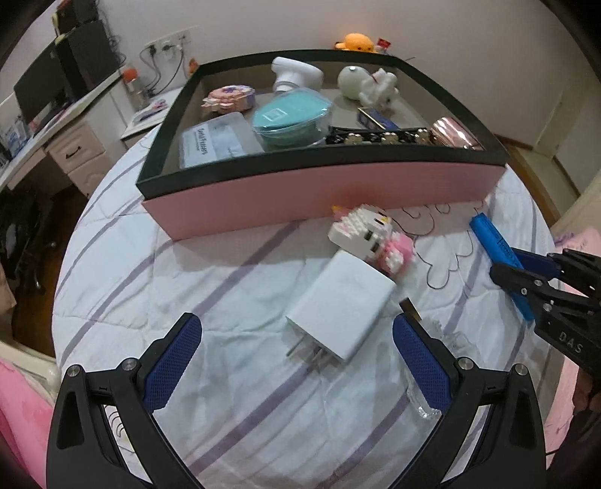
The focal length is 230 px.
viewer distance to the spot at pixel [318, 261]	14.4 cm
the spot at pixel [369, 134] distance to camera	17.3 cm
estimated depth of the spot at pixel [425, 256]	14.2 cm
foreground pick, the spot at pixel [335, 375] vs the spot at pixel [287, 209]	The spot at pixel [335, 375]
